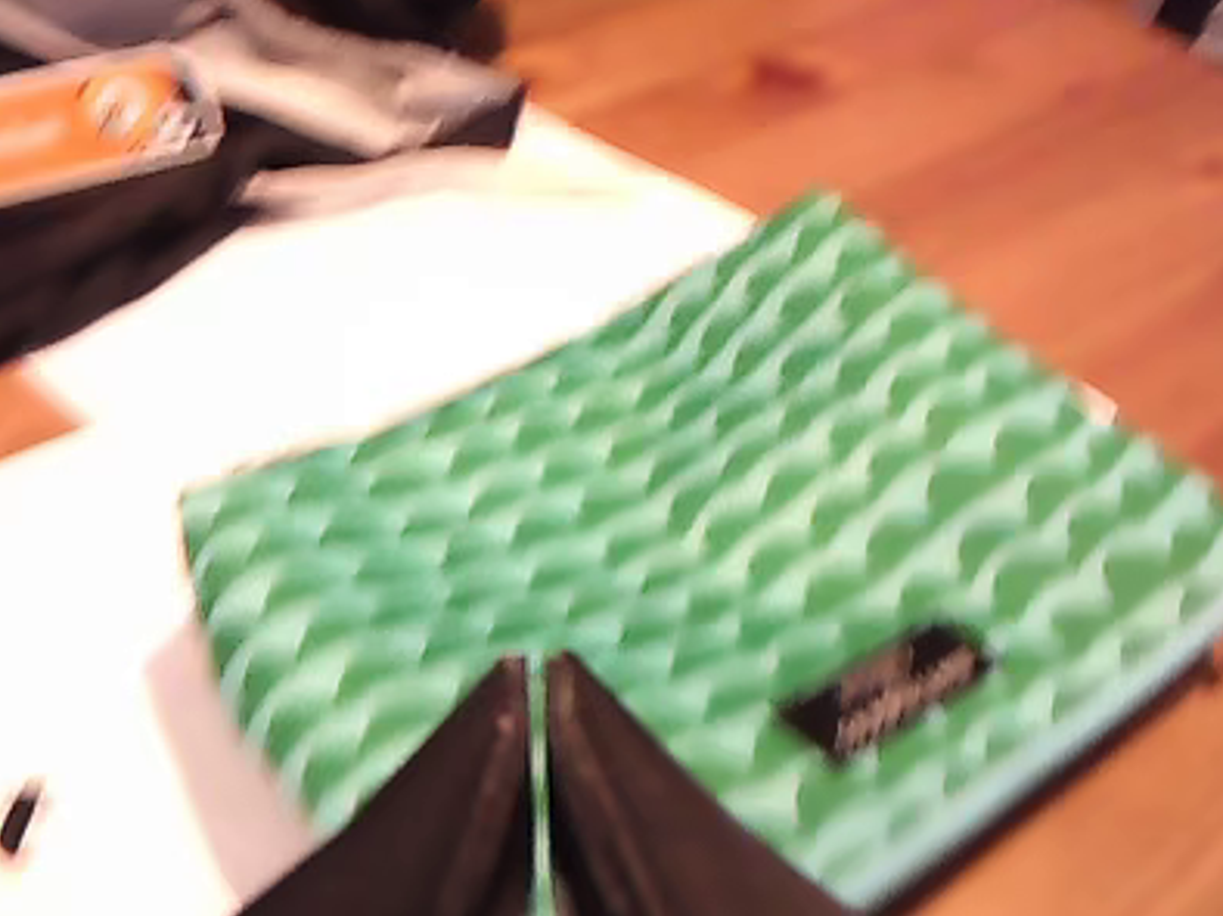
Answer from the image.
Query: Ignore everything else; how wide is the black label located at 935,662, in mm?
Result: 15 mm.
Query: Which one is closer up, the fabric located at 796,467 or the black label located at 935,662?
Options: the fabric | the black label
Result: the black label
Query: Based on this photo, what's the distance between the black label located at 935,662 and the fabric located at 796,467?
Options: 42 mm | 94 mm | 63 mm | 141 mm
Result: 63 mm
